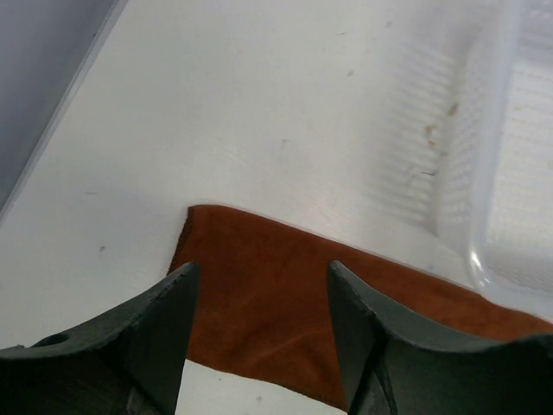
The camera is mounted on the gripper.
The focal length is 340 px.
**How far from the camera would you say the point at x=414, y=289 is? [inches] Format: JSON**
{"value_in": 12.5}

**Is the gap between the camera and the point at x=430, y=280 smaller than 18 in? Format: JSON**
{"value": true}

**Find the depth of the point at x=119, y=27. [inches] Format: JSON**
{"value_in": 11.4}

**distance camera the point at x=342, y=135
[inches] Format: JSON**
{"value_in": 12.2}

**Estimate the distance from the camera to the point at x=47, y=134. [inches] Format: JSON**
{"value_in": 11.1}

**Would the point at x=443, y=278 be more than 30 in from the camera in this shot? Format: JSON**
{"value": false}

